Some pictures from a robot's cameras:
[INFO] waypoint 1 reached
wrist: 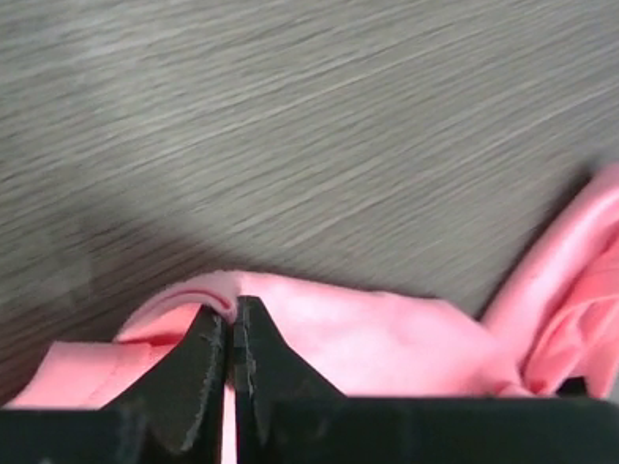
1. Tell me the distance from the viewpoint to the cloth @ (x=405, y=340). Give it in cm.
23.9 cm or so.
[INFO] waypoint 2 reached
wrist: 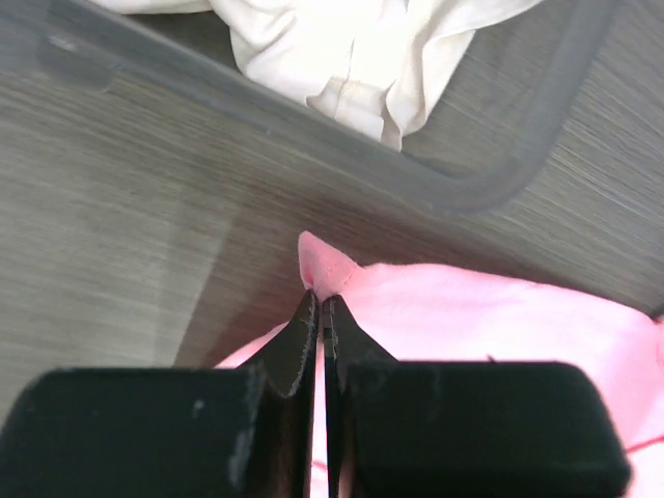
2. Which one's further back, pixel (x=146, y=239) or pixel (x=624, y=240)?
I think pixel (x=624, y=240).
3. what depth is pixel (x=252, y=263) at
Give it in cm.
Somewhere near 24.1 cm.
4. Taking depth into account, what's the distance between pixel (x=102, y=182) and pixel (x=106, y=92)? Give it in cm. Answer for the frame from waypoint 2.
It's about 4.4 cm.
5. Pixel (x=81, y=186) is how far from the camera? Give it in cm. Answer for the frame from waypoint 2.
20.4 cm.
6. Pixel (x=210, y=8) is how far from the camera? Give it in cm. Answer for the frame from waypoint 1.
I'd say 15.6 cm.
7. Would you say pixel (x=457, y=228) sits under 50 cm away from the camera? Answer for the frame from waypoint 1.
yes
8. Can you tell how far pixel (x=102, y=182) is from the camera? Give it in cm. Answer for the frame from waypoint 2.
Close to 20.6 cm.
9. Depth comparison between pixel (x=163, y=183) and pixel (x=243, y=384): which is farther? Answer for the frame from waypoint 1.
That would be pixel (x=163, y=183).
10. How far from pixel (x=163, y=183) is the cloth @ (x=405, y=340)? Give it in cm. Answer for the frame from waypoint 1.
It comes to 11.9 cm.
